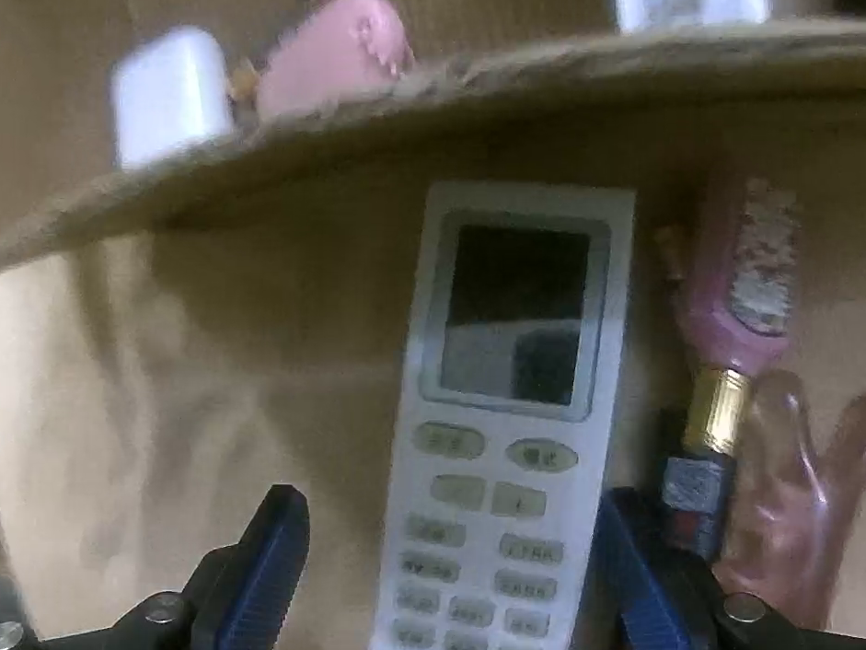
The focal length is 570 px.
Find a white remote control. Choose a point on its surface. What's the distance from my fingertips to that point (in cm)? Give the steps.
Where the fingertips would meet: at (458, 509), depth ≈ 12.9 cm
White remote control: at (495, 444), depth ≈ 11.3 cm
Forward = object depth - fingertip depth = 11.3 - 12.9 = -1.6 cm
Right of the fingertips ≈ 0.7 cm
Down from the fingertips ≈ -1.8 cm
Total distance = √(forward² + right² + down²) = √((-1.6)² + 0.7² + (-1.8)²) = 2.5 cm
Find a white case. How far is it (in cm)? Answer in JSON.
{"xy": [170, 96], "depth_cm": 13.5}
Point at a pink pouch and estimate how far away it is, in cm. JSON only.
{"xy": [336, 50], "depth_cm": 11.6}
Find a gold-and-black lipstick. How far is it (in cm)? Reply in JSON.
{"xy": [698, 453], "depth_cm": 10.1}
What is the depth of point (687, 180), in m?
0.11
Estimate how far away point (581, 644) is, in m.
0.12
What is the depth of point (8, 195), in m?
0.11
